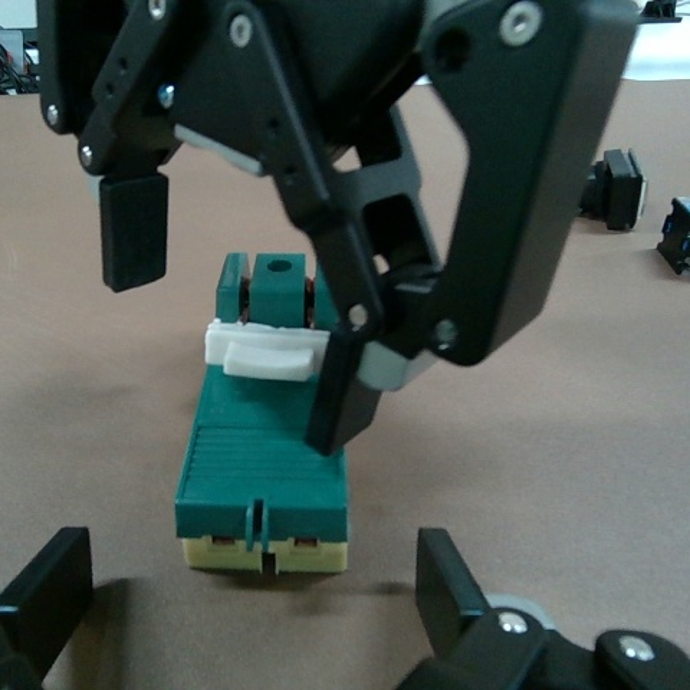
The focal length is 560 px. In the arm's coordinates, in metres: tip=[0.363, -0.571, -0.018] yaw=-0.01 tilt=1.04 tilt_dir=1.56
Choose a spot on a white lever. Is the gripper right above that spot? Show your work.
White lever: at (262, 352)
Where the gripper would land: (254, 561)
Gap right in the picture ≈ 0.005 m
Gap up in the picture ≈ 0.025 m
Picture right, in the arm's axes = (cos(yaw), sin(yaw)) = (cos(-0.01), sin(-0.01)) = (1.000, -0.010)
Picture up, in the arm's axes = (-sin(yaw), cos(yaw)) = (0.010, 1.000)
Move = gap right × picture right + gap up × picture up = 0.005 × (1.000, -0.010) + 0.025 × (0.010, 1.000) = (0.005, 0.025) m
Target = tip + move = (0.363, -0.571) + (0.005, 0.025) = (0.368, -0.546) m
Distance to move = √(0.005² + 0.025²) = 0.025 m
Lined up (within 0.02 m)? 0.025 ≥ 0.02, so no
